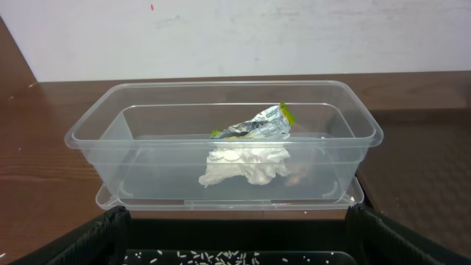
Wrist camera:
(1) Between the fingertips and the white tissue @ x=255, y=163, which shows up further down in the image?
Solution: The fingertips.
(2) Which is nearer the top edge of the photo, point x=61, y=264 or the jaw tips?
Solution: The jaw tips.
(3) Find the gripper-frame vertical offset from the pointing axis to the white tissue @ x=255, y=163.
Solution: Down 6.4 cm.
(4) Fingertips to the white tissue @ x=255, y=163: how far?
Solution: 15.3 cm.
